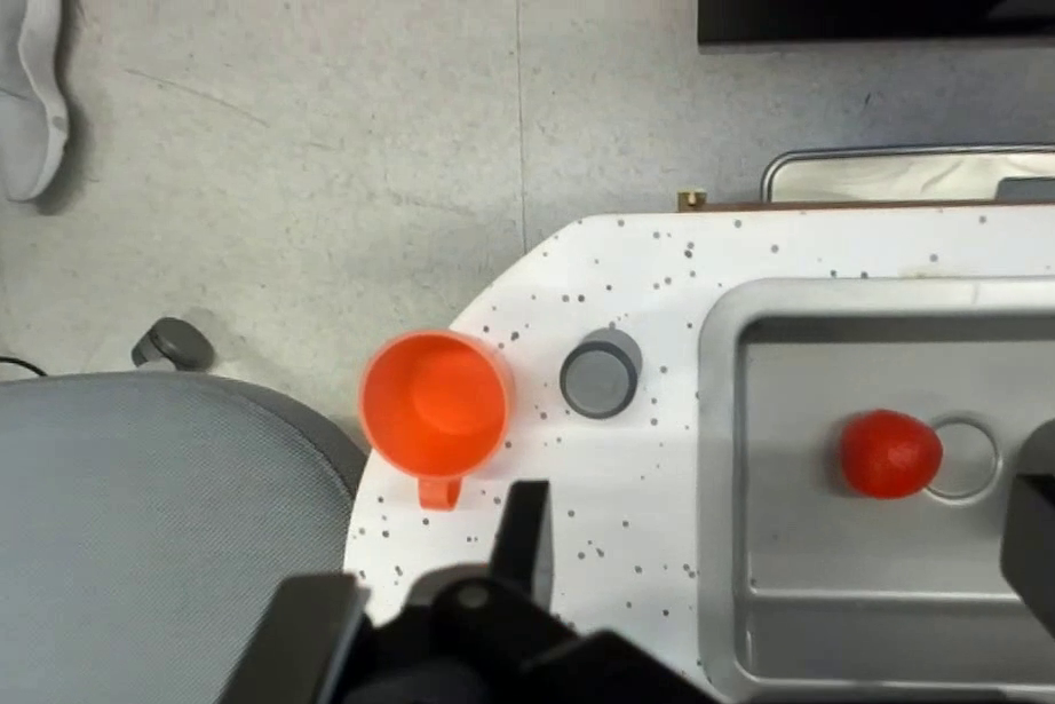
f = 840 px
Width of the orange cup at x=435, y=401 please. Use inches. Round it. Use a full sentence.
Measured across, the orange cup at x=435, y=401 comes to 2 inches.
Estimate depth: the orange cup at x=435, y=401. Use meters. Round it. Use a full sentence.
Seen from the camera, the orange cup at x=435, y=401 lies at a depth of 0.35 meters.
